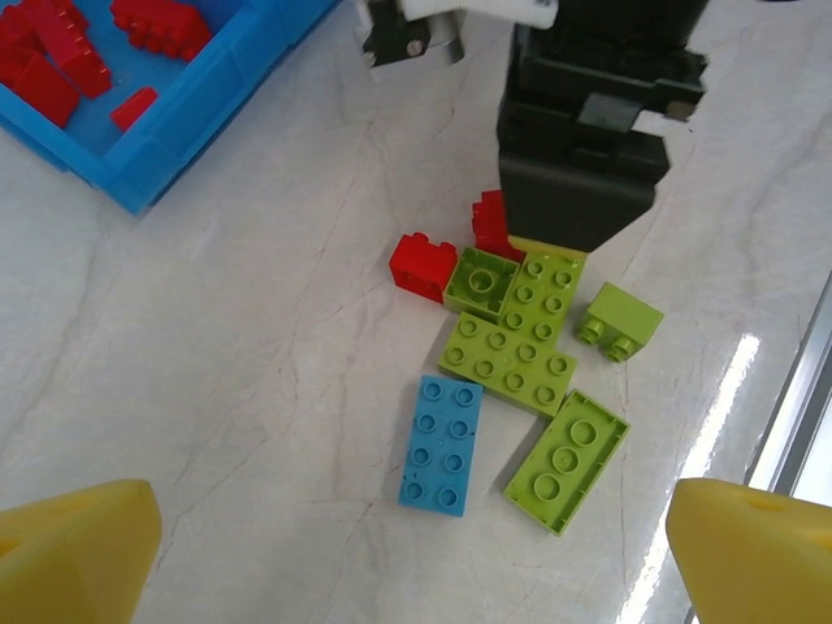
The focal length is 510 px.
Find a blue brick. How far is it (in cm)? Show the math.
Position in the image: (442, 446)
Endpoints: (430, 510), (454, 378)
Size in pixels = √((454 - 430)² + (510 - 378)²) = 134 px
Actual size ≈ 6.3 cm
Distance = focal length · actual size / size in pixels = 510 · 6.3 / 134 = 24.0 cm
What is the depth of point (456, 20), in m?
0.187
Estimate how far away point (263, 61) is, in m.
0.325
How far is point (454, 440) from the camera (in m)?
0.248
